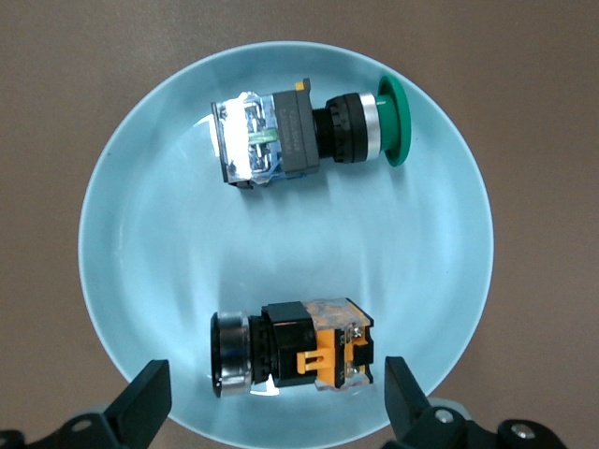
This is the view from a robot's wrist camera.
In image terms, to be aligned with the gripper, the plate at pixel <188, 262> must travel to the right.
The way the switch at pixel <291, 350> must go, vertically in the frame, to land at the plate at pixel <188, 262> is up.
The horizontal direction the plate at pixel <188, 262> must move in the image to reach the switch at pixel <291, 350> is right.
